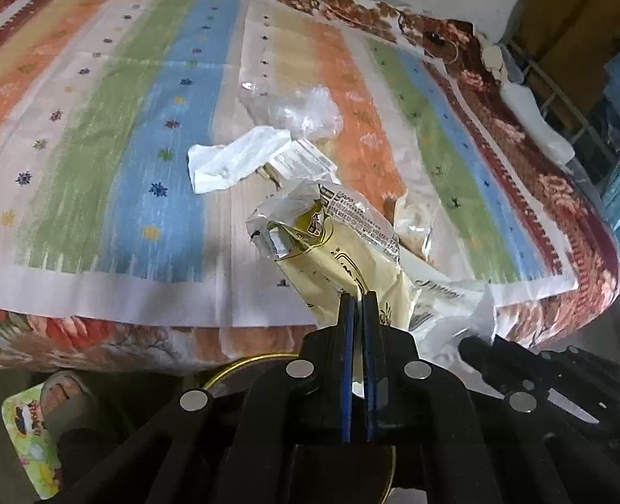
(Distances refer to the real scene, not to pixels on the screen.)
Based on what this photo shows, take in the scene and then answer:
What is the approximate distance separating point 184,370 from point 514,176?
806 mm

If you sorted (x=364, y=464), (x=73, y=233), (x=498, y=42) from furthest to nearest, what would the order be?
(x=498, y=42)
(x=364, y=464)
(x=73, y=233)

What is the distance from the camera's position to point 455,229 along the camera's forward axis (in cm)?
51.6

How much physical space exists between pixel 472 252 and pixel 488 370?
0.383m

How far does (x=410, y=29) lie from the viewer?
3.184ft

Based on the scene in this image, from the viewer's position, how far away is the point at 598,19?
0.626m

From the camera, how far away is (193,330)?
1.032 ft

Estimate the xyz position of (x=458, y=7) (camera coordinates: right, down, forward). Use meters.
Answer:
(0.582, -1.004, 1.019)

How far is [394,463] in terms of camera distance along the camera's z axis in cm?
33.8

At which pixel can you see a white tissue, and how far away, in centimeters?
(234, 159), 38.9 centimeters

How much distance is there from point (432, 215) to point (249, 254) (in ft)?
1.028

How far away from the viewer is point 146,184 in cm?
35.8

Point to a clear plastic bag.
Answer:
(297, 107)

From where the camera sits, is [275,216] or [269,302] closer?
[275,216]

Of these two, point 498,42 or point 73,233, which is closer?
point 73,233

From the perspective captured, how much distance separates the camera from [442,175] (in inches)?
23.18

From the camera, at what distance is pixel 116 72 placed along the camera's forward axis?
0.432m

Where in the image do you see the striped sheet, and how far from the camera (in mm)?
(94, 135), 363 mm

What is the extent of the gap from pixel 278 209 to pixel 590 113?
3.951ft

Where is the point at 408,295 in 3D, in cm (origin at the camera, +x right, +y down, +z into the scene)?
(3.9, 1.8, 13.1)

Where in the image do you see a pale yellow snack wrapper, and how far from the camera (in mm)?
[336,245], 140 mm
